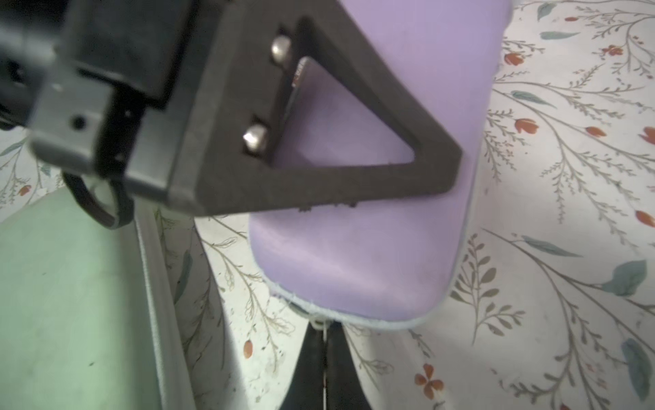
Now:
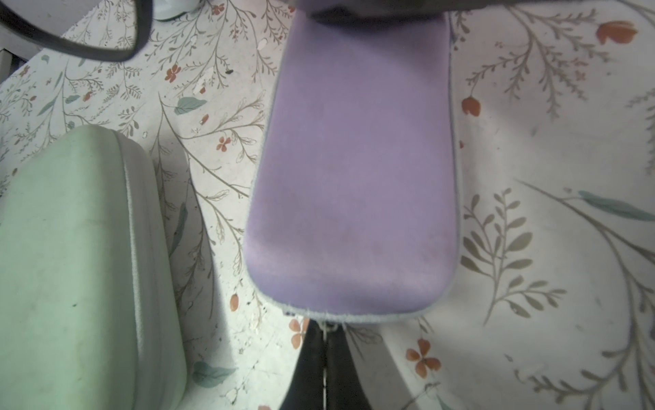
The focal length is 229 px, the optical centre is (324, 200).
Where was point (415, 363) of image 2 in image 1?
[423, 386]
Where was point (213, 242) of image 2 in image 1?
[222, 289]
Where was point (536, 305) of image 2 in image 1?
[507, 325]
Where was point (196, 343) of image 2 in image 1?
[207, 397]
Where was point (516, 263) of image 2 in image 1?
[488, 293]
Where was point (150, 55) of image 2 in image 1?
hidden
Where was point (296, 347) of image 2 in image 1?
hidden
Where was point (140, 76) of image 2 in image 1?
hidden
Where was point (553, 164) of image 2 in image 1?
[502, 215]
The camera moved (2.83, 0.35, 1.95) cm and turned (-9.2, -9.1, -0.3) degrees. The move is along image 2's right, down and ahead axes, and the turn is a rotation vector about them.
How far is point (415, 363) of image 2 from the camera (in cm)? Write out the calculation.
Same point in image 1: (423, 386)
Lens distortion: small, but non-square pixels can throw off triangulation
Depth ≈ 9.7 cm
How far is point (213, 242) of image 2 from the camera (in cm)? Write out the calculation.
Same point in image 1: (222, 289)
Lens distortion: small
Corrected for the turn = (222, 289) rotated by (9.2, 9.1, 0.3) degrees = (266, 245)
Shift in x = 266 − 213 = 53 px
Pixels from centre = 266 − 324 = -58 px
Depth = (focal length × move right − pixels from centre × move ahead) / shift = (229 × 2.83 − (-58) × 1.95) / 53 = (648.07 − (-113.1)) / 53 = 761.17 / 53 = 14.4 cm
